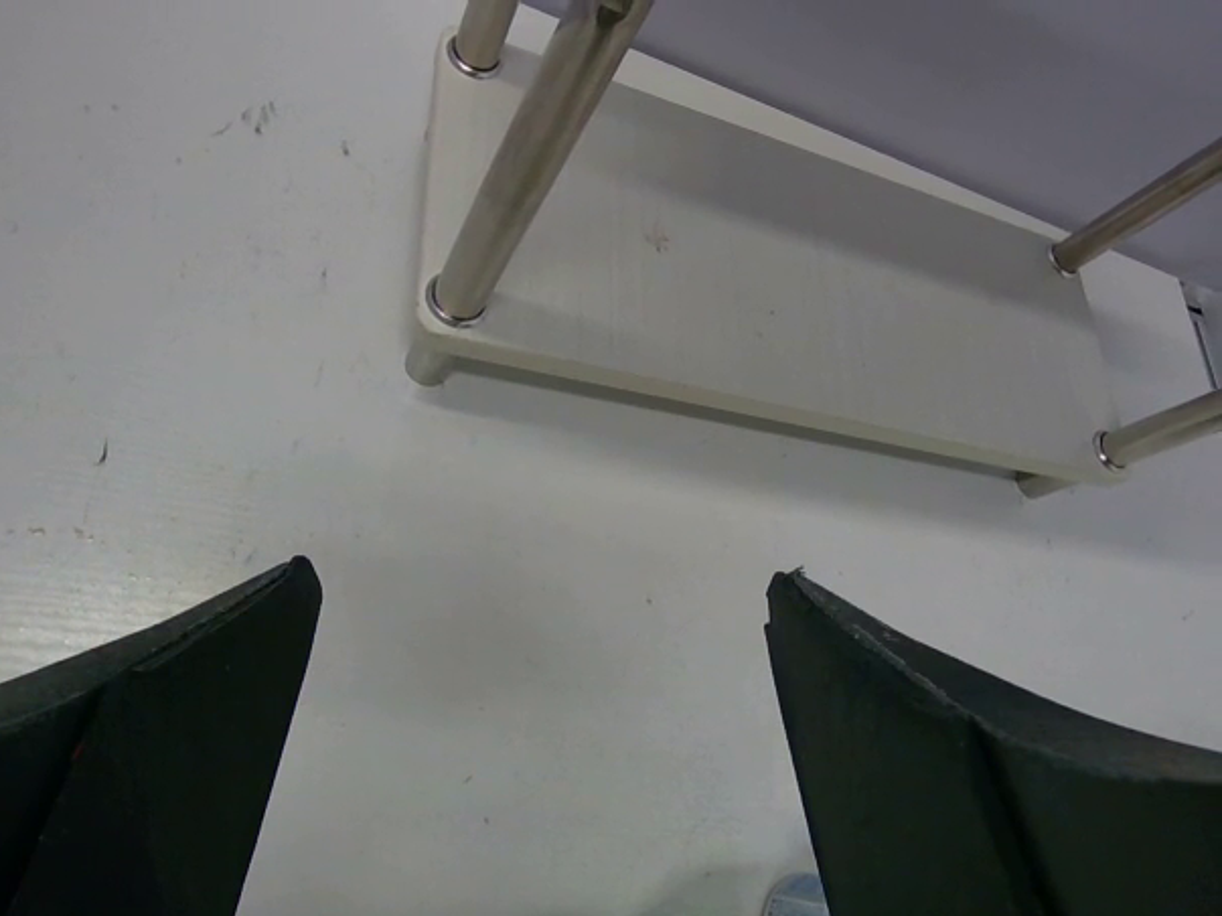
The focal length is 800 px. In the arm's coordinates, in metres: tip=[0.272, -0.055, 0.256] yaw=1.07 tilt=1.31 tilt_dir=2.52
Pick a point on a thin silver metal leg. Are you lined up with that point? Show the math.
Thin silver metal leg: at (588, 45)
Going straight down, the gripper lands at: (344, 723)
Offset right in the picture: about 0.017 m
Offset up in the picture: about 0.175 m
Picture right, in the arm's axes = (cos(yaw), sin(yaw)) = (cos(1.07), sin(1.07)) = (0.480, 0.877)
Picture up, in the arm's axes = (-sin(yaw), cos(yaw)) = (-0.877, 0.480)
Move = offset right * picture right + offset up * picture up = 0.017 * (0.480, 0.877) + 0.175 * (-0.877, 0.480) = (-0.145, 0.099) m
Goal = tip + move = (0.272, -0.055) + (-0.145, 0.099) = (0.127, 0.044) m
Distance to move = sqrt((-0.145)^2 + 0.099^2) = 0.176 m
Lined up (within 0.02 m)? 0.176 >= 0.02, so no
